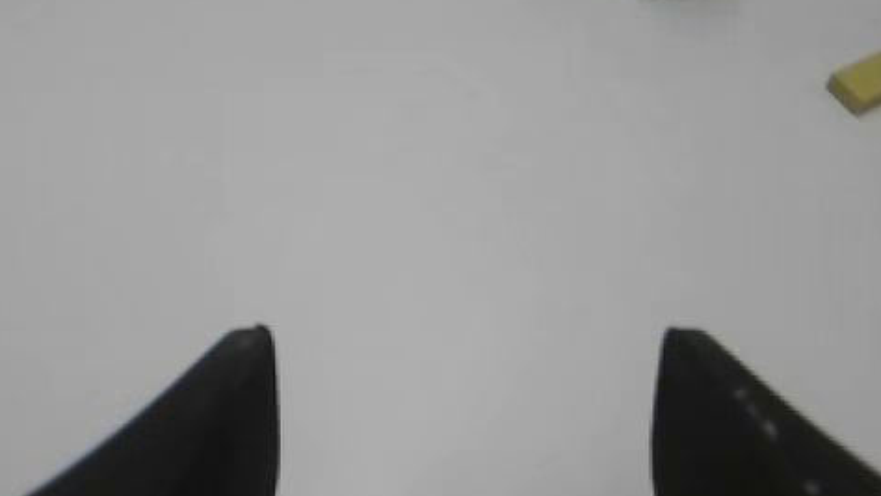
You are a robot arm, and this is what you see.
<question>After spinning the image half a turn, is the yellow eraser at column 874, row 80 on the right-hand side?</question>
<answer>No.</answer>
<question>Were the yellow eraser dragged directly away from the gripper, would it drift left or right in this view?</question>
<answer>Right.</answer>
